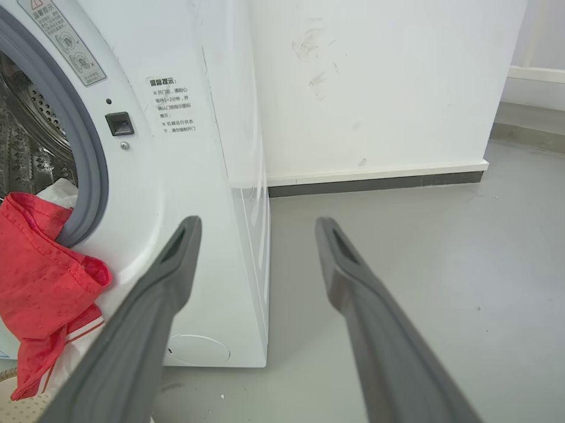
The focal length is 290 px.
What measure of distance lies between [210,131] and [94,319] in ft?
1.088

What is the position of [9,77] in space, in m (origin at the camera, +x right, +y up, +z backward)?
(-0.608, 0.301, -0.562)

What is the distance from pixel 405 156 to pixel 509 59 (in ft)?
1.112

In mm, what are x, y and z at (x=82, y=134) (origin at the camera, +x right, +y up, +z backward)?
(-203, 79, -270)

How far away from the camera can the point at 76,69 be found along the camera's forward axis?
237 millimetres

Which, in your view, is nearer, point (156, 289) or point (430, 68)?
point (156, 289)

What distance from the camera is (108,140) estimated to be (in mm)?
277

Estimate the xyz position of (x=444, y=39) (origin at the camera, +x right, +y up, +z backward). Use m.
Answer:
(0.402, 0.431, -0.740)

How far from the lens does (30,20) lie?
213 millimetres

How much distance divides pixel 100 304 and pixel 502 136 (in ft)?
4.879

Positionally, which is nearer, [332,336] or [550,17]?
[332,336]

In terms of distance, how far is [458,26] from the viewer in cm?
72.2

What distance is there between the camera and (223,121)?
0.872 feet

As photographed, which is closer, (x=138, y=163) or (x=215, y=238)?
(x=138, y=163)

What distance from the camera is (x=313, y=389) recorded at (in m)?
0.510

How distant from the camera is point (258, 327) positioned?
0.443 meters

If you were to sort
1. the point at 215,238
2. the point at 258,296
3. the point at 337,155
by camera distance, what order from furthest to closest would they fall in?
the point at 337,155 > the point at 258,296 > the point at 215,238

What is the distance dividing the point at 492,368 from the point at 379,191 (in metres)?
0.576

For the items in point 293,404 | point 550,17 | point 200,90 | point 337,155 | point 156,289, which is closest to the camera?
point 156,289

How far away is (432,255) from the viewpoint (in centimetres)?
74.9

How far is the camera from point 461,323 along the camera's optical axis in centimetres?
59.8

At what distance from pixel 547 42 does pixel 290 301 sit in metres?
1.390

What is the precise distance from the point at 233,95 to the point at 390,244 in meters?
0.611
